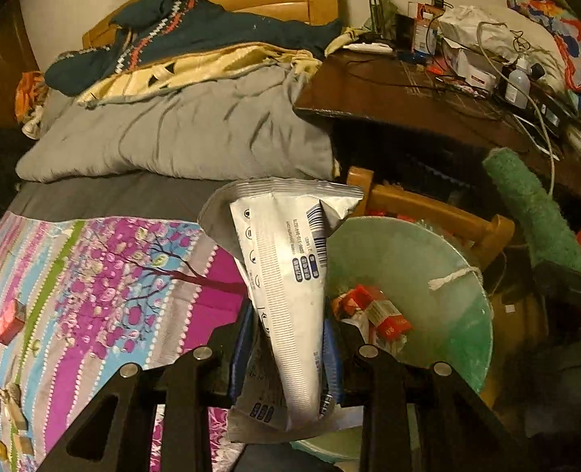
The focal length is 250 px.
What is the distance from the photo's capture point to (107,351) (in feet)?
0.78

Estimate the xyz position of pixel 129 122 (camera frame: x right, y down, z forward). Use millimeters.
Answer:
(-372, -270, 444)

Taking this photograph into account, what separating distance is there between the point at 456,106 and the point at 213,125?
0.45 meters

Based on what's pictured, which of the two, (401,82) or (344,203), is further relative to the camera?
(401,82)

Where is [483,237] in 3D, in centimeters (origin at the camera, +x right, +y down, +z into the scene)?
(26.9, -0.1, 26.8)

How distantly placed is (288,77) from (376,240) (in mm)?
377

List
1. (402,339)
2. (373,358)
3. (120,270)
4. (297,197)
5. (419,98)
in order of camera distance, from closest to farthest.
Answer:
(373,358), (297,197), (402,339), (120,270), (419,98)

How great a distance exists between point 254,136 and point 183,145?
0.14 m

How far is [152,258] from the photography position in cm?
32.0

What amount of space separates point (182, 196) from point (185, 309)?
212 millimetres

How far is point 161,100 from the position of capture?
0.52m

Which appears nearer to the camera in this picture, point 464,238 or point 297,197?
point 297,197

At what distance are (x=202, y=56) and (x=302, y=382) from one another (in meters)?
0.72

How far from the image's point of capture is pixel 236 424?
0.09 meters

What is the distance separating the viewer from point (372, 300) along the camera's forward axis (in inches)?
11.91

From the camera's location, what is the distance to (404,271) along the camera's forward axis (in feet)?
0.96

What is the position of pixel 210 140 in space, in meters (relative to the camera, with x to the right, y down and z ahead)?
(-0.132, -0.160, 0.376)

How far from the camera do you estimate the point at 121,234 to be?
0.36m

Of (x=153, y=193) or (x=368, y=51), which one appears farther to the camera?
(x=368, y=51)

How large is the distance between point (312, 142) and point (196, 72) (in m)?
0.43

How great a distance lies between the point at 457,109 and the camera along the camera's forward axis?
339mm

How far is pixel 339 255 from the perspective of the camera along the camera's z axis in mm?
293

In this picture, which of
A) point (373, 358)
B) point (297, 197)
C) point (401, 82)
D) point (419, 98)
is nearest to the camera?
point (373, 358)
